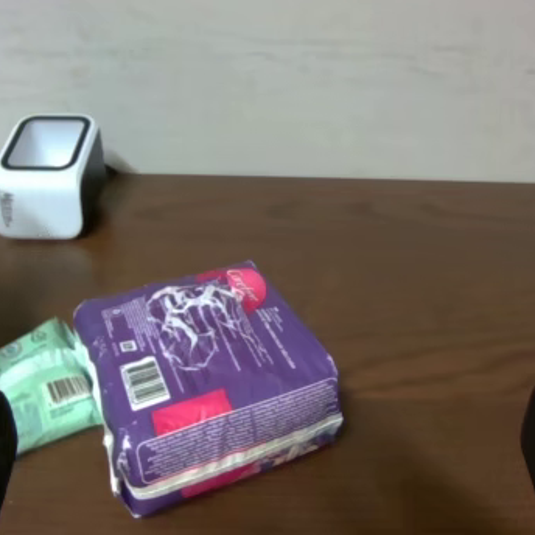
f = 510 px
In this view, are the fingertips located to the left of the purple pack? -> nope
Are the robot's fingers to the left of the green packet? -> nope
